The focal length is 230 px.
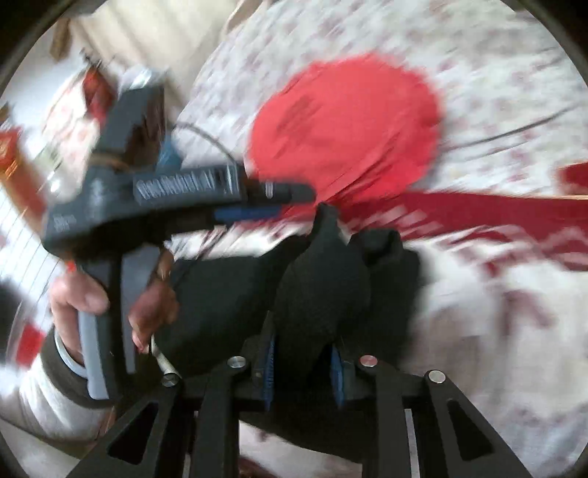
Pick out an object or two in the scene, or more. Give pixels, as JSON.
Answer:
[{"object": "light sleeve", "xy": [40, 396]}]

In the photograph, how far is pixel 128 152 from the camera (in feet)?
0.291

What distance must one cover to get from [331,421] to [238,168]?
0.167 m

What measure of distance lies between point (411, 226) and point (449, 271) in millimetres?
83

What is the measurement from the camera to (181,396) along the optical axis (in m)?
0.065

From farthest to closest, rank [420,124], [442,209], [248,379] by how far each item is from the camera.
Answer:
[420,124], [442,209], [248,379]

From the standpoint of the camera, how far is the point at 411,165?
0.976 ft

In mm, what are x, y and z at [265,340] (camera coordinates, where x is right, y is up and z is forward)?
(-14, -36, 97)

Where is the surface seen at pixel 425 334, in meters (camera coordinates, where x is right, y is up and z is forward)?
(0.108, -0.062, 0.161)

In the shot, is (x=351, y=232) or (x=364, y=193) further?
(x=364, y=193)

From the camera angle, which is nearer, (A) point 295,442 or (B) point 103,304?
(B) point 103,304

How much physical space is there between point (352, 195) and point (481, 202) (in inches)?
7.90

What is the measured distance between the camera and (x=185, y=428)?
2.32 inches

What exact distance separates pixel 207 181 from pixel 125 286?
0.083m

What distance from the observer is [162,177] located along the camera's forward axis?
0.272 feet

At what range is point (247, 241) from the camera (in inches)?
15.33

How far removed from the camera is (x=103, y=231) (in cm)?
8.1

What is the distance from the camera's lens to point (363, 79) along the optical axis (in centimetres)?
28.0
